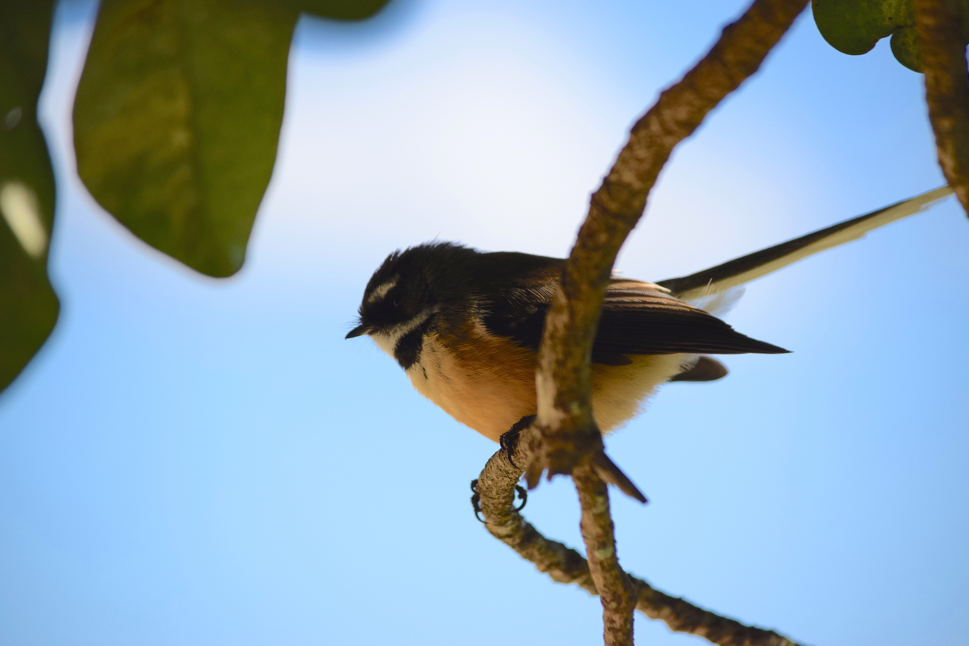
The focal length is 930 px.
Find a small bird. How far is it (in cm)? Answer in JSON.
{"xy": [511, 303], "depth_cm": 21.8}
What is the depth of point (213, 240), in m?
0.114
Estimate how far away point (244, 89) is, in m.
0.114
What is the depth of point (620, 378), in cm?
21.3
